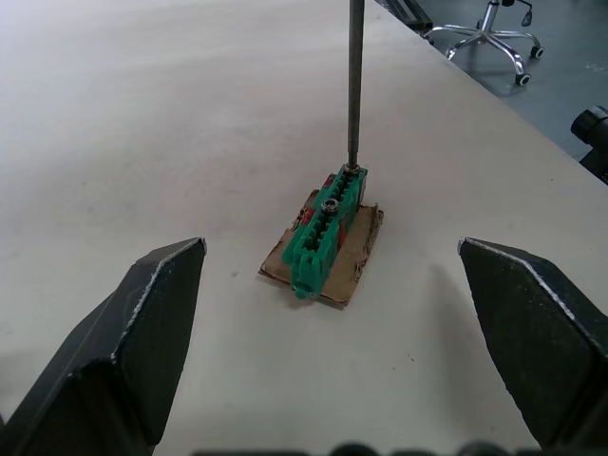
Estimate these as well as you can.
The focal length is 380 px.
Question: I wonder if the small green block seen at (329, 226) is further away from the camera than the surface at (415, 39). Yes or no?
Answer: No.

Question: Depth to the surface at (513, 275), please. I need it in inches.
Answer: 3.0

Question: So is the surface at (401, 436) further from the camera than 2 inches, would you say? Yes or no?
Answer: Yes.

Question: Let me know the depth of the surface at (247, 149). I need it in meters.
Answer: 0.154

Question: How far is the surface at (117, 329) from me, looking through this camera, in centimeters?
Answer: 6.0

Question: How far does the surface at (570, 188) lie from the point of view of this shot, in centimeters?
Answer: 12.9

